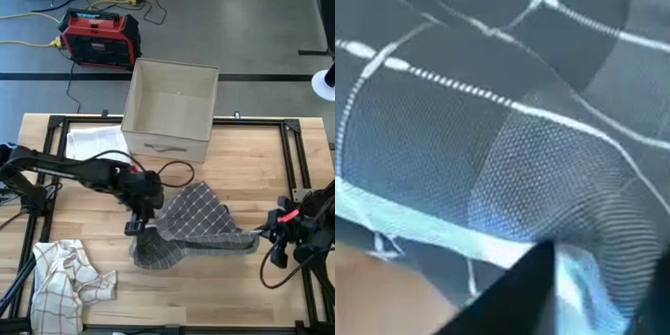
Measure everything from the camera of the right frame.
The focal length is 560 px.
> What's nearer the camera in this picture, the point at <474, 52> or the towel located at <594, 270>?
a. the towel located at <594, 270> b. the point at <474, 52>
a
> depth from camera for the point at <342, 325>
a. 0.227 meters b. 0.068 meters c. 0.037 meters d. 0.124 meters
a
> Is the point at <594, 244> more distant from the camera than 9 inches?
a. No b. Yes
a
